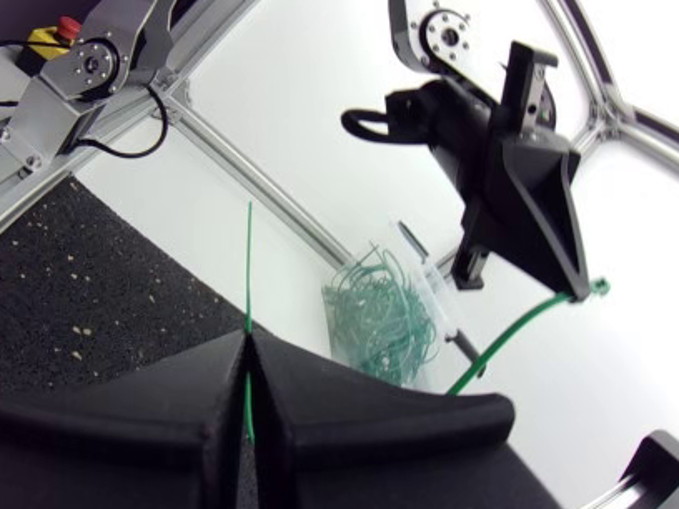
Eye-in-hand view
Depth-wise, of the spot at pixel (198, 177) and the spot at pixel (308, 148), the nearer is the spot at pixel (198, 177).
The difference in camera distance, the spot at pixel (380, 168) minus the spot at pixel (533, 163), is 58.6cm.
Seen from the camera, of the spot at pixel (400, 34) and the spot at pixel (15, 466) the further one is the spot at pixel (400, 34).
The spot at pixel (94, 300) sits 24.1cm from the camera.
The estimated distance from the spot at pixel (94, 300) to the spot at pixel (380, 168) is 62.3cm.
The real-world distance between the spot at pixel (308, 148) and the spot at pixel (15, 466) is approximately 72.8cm.
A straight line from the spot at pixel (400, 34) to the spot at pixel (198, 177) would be 41.9cm long.
